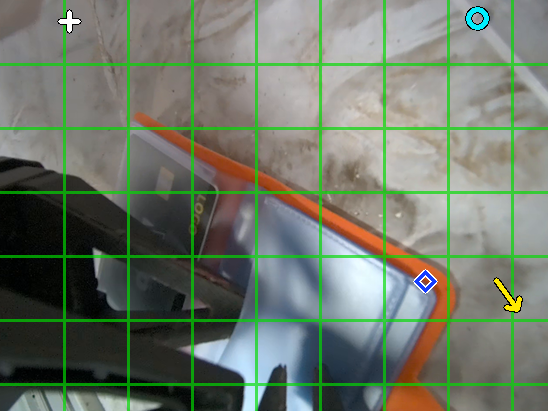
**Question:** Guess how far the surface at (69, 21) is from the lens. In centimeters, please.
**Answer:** 21.5

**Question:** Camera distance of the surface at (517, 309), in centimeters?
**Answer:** 6.7

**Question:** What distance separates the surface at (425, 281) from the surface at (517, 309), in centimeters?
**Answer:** 2.2

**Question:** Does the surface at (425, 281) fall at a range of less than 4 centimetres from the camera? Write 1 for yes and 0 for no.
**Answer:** 0

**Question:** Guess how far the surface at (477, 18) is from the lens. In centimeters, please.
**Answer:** 7.3

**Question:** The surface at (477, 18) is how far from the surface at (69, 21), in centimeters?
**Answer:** 24.7

